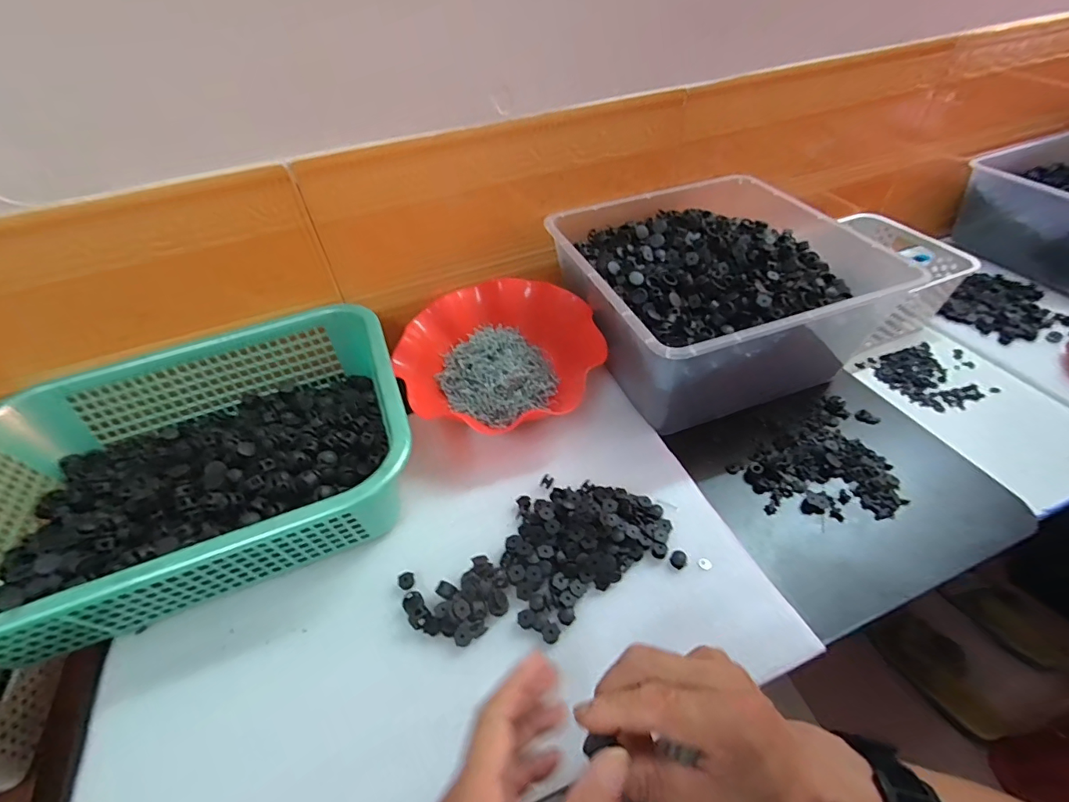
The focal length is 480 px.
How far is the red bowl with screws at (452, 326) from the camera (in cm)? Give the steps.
Endpoints: (392, 353), (608, 353)
Real size ~ 25.1 cm
Size in pixels = 608 - 392 = 216 px
Depth = focal length * real size / size in pixels = 480 * 25.1 / 216 = 55.8 cm
